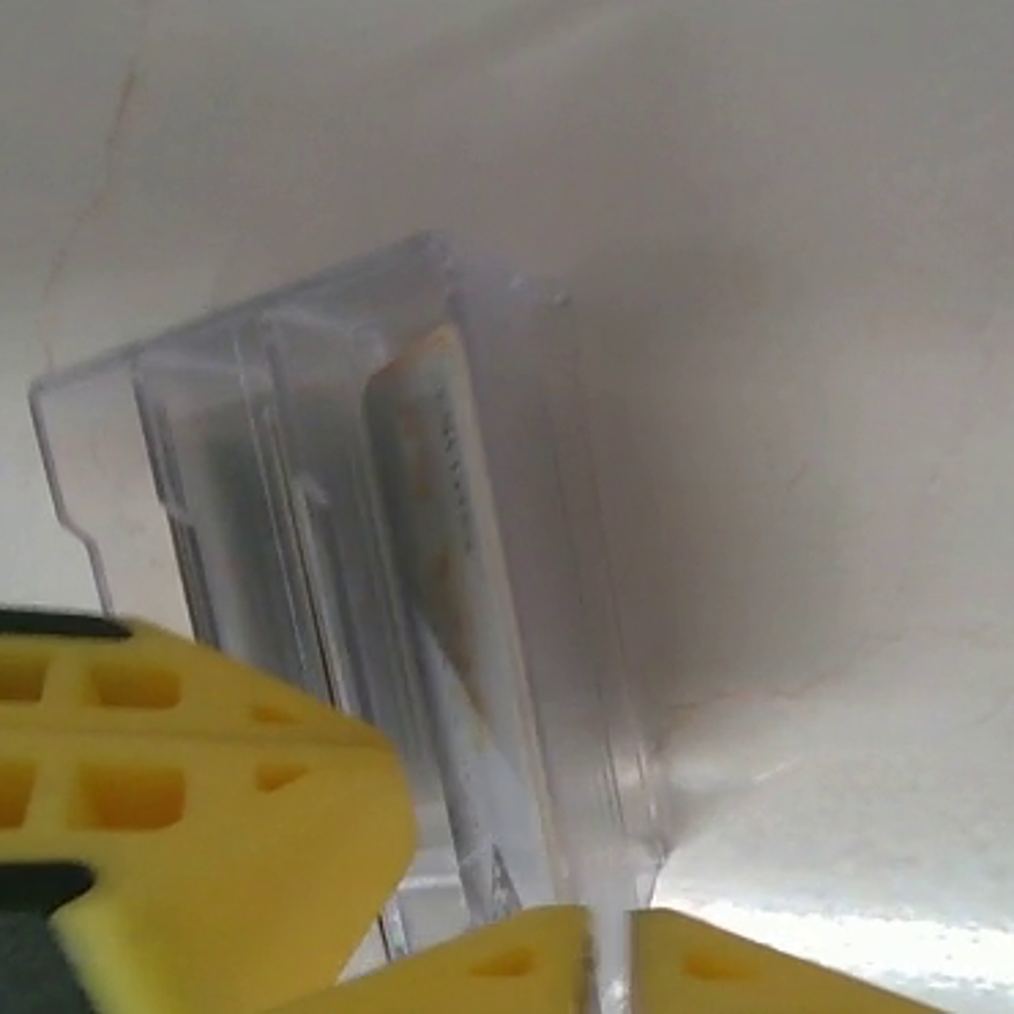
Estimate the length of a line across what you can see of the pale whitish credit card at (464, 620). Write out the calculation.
Actual size ≈ 1.4 cm
Opposite edges: (413, 630), (512, 611)
Size in the image = √((512 − 413)² + (630 − 611)²) = 101 px
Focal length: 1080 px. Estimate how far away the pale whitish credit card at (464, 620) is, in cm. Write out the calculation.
Depth = focal length × actual size ÷ size in the image = 1080 × 1.4 ÷ 101 = 15.0 cm
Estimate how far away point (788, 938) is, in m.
0.18
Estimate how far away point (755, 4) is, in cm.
15.8
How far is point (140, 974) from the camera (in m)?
0.09
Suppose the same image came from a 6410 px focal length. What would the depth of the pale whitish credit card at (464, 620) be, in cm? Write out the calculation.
Depth = focal length × actual size ÷ size in the image = 6410 × 1.4 ÷ 101 = 88.9 cm
